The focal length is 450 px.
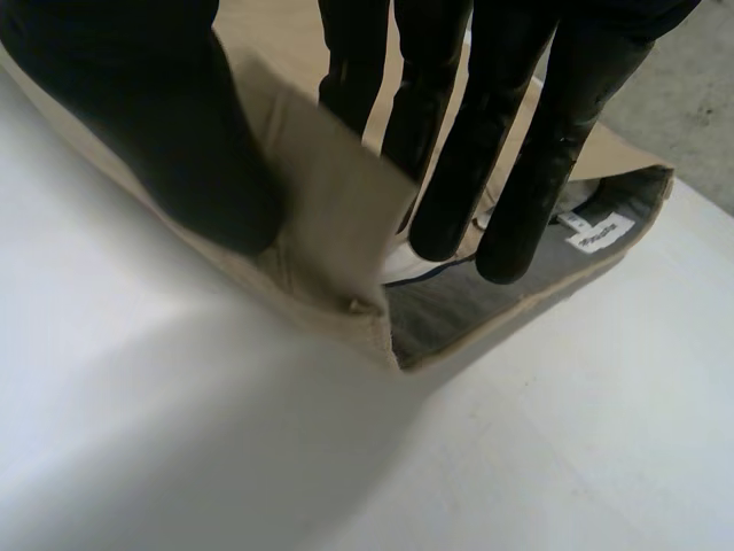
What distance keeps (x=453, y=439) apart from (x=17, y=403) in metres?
0.156

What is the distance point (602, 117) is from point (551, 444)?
0.556 meters

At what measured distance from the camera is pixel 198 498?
0.143 meters

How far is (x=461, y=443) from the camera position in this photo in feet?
0.609

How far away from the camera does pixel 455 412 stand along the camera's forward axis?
194 mm

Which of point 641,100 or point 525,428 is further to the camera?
point 641,100

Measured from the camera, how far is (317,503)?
0.153 m

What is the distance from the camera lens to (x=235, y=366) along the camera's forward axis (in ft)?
0.564

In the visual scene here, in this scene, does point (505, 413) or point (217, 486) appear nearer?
point (217, 486)

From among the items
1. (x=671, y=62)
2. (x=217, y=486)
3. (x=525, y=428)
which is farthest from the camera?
(x=671, y=62)

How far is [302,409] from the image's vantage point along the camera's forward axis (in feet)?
0.564

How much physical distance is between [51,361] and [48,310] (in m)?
0.021

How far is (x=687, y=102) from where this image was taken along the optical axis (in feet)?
1.792

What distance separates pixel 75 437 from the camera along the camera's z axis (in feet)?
0.470

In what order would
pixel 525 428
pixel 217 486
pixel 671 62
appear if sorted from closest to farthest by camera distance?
1. pixel 217 486
2. pixel 525 428
3. pixel 671 62

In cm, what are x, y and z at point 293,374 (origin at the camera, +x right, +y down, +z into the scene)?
(-2.8, 4.1, 17.9)

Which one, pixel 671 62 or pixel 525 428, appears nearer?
pixel 525 428

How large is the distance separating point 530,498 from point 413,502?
52mm

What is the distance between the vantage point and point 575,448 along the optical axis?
203 mm

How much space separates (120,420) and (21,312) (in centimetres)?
5.6

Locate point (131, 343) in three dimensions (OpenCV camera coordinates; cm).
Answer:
(-8.5, 2.7, 16.5)

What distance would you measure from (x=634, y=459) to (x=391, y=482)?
0.411 ft

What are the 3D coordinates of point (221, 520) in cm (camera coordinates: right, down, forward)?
(-4.4, 7.8, 14.1)
